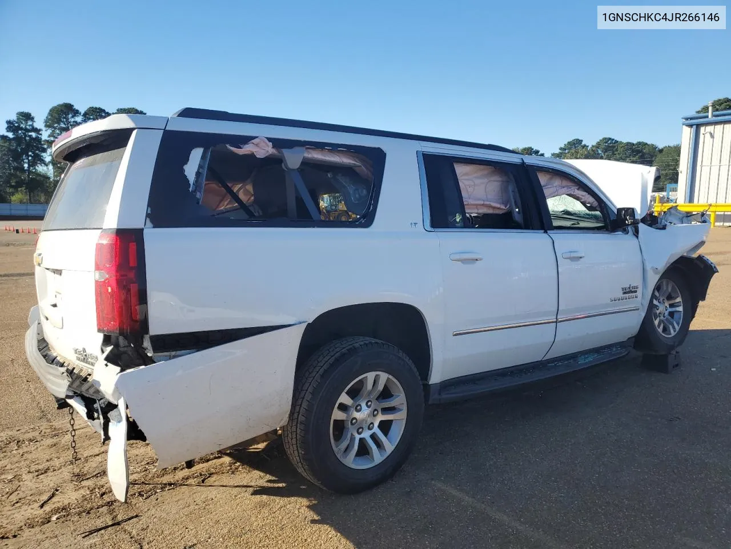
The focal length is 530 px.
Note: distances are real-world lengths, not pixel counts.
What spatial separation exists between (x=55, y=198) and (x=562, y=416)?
13.2 feet

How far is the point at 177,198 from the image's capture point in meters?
2.51

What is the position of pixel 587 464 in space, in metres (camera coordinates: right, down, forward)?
(1.43, 1.21, 3.37)

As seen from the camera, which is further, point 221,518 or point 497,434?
point 497,434

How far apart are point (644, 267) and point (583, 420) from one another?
5.28 feet

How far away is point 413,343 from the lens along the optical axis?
3482mm

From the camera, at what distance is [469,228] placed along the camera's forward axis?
11.8ft

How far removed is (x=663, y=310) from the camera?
5320mm

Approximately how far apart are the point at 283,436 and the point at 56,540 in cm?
119

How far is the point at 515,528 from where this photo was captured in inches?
106

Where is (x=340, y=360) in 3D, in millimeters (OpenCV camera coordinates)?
(-135, 467, 2859)

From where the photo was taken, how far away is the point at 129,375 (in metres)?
2.27

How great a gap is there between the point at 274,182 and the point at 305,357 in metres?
1.10

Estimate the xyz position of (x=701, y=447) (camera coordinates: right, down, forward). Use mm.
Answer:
(2297, 1181, 3594)

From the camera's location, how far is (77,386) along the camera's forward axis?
2.65 m

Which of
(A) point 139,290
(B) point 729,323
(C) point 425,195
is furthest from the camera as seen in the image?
(B) point 729,323

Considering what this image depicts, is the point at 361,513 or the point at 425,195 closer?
the point at 361,513

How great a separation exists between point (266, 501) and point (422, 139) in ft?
8.08

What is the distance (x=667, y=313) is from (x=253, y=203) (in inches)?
173

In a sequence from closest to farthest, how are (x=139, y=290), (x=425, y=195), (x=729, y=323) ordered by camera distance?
1. (x=139, y=290)
2. (x=425, y=195)
3. (x=729, y=323)

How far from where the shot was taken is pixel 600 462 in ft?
11.1

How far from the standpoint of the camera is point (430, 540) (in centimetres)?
260
